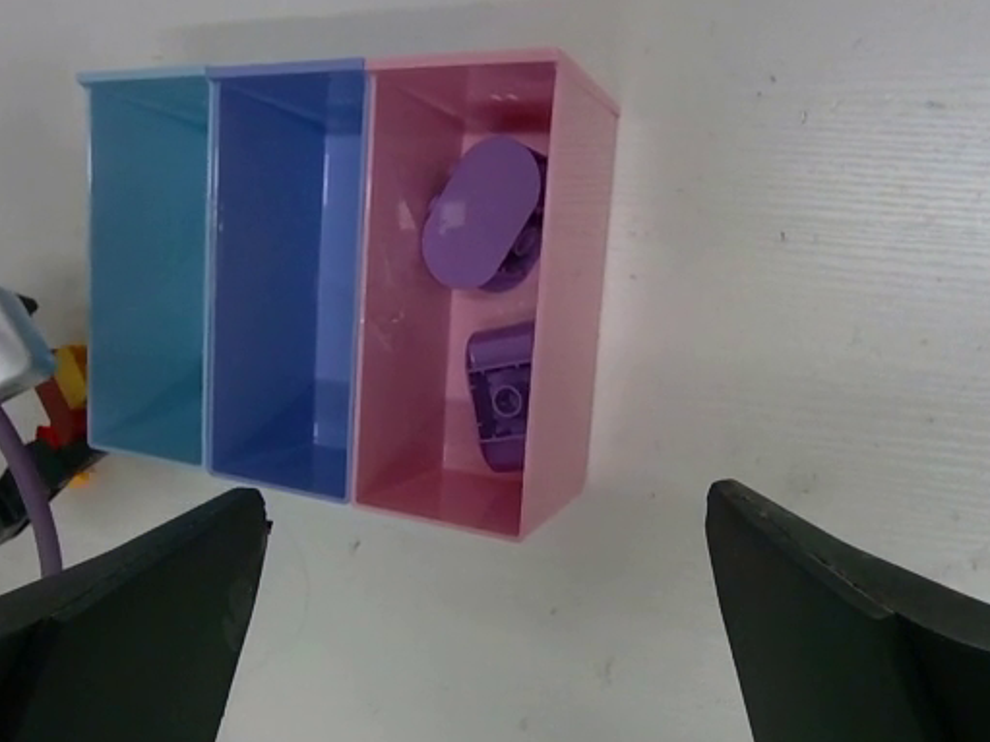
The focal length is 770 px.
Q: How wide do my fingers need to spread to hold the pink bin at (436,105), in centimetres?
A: 9.2 cm
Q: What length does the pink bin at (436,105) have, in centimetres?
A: 16.5 cm
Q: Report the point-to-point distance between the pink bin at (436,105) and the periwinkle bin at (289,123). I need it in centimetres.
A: 7.7 cm
